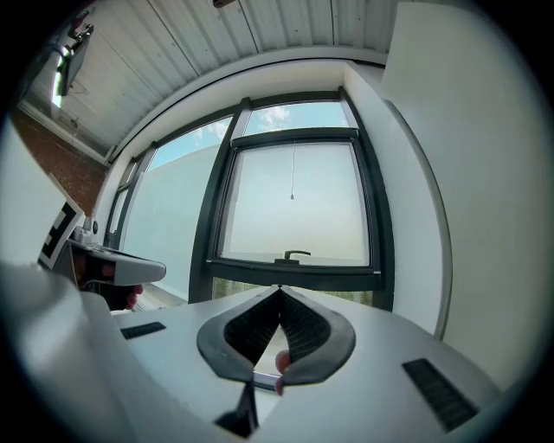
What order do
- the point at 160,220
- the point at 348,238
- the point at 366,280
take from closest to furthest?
the point at 366,280 < the point at 348,238 < the point at 160,220

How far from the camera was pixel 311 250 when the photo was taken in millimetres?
627

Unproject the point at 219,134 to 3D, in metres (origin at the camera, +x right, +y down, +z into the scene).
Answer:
(-0.568, -0.817, 1.027)

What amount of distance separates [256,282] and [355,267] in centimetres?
45.6

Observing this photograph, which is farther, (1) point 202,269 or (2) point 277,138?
(2) point 277,138

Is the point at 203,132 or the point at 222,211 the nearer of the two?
the point at 222,211

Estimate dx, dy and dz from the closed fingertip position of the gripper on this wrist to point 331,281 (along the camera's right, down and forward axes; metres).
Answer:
(0.232, 0.208, 0.411)

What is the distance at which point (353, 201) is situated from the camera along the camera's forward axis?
65.4 centimetres

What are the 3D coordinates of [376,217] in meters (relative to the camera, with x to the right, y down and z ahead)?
(0.440, -0.019, 0.522)

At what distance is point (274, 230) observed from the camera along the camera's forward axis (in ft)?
2.267

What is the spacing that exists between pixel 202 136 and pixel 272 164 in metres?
0.966

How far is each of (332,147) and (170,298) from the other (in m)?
1.572

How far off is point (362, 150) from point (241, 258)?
0.925 m

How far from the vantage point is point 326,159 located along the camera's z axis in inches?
29.76

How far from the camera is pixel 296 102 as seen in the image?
997 mm

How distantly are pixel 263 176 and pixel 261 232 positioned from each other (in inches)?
14.38

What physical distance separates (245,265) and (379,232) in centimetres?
64.2

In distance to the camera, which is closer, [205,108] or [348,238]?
[348,238]

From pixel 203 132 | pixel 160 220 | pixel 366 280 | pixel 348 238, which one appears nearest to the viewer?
pixel 366 280

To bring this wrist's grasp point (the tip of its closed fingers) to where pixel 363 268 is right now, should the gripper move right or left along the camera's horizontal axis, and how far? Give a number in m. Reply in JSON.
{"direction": "right", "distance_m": 0.370}

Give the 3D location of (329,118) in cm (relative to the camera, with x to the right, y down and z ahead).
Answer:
(40.1, -84.6, 86.6)

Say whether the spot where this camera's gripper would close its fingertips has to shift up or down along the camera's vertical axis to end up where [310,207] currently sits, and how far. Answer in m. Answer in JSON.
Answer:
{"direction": "up", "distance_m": 0.131}

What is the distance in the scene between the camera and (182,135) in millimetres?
1243

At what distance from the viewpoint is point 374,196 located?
0.548 metres

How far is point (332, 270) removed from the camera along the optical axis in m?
0.528

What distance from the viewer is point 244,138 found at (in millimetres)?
794

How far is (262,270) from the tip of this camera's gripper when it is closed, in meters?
0.515
